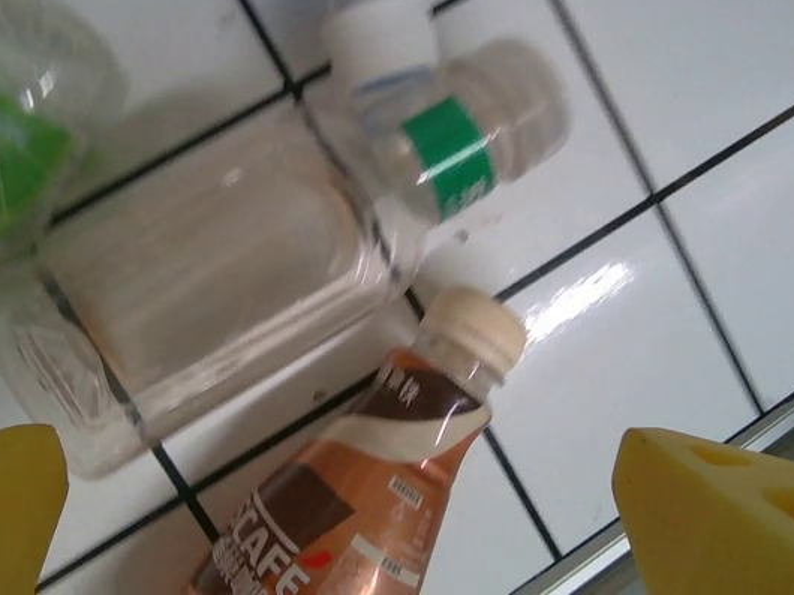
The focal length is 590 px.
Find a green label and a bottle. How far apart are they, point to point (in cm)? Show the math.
Green label: pixel (445, 137), depth ~ 15.7 cm
Bottle: pixel (345, 520), depth ~ 15.8 cm
Gap across the image ~ 10.6 cm
Depth gap = 15.8 - 15.7 = 0.1 cm
Total distance = sqrt(gap across the image**2 + depth gap**2) = sqrt(10.6**2 + 0.1**2) = 10.6 cm
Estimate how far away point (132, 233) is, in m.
0.191
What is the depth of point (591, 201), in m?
0.218
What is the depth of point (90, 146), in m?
0.189
